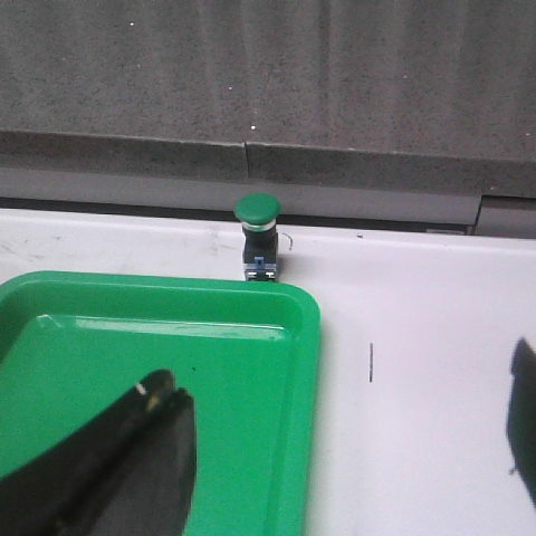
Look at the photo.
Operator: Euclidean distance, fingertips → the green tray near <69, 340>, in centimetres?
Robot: 38.8 cm.
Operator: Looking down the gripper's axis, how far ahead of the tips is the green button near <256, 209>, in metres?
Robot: 0.341 m.
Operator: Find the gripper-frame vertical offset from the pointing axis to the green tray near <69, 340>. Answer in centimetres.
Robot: Down by 14.6 cm.
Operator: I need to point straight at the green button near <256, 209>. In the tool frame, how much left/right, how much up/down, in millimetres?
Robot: Left by 72 mm, then down by 53 mm.
